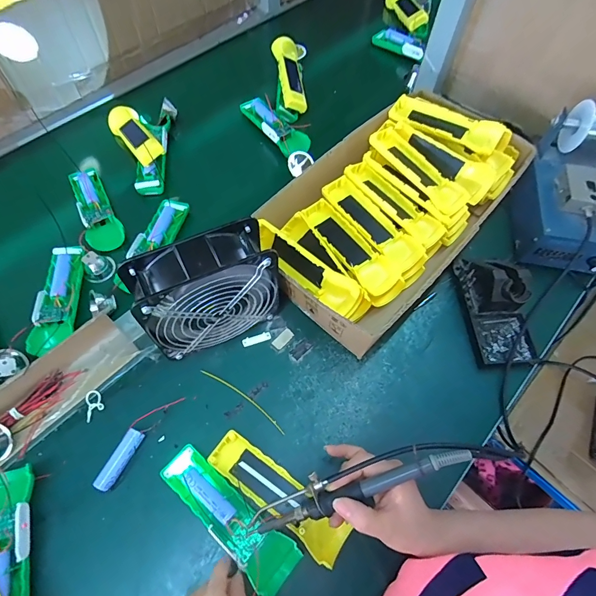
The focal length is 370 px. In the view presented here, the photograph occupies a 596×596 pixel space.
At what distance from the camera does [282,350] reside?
18.46 inches

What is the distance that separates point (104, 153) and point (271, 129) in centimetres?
40.8

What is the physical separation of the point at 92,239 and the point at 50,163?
35.1 centimetres

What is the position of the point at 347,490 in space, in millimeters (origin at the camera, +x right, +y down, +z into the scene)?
(44, 172, 316)

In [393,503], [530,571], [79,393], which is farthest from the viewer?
[79,393]

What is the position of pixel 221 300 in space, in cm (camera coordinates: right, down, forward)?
(-8.1, 0.4, 38.7)

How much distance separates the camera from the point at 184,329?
0.396m

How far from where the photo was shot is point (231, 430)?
40.1 centimetres

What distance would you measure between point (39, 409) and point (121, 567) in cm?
19.8

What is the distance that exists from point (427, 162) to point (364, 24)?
3.005ft

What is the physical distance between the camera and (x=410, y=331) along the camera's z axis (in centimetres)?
49.5

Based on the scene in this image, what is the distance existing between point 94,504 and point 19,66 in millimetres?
690

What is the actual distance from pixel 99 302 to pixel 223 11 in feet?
2.502

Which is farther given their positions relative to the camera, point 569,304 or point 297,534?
point 569,304

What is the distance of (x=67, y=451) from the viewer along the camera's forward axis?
400 mm

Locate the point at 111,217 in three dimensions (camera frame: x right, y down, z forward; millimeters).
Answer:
(-278, -118, 550)

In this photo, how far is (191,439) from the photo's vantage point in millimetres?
413

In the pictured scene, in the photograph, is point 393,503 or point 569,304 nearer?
point 393,503

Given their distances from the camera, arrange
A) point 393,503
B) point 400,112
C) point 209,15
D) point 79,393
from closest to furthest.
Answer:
point 393,503
point 79,393
point 400,112
point 209,15

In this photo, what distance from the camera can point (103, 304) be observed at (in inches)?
18.60

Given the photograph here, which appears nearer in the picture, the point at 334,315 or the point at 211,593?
the point at 211,593

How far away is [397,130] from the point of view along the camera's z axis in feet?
1.894

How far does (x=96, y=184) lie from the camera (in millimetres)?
589
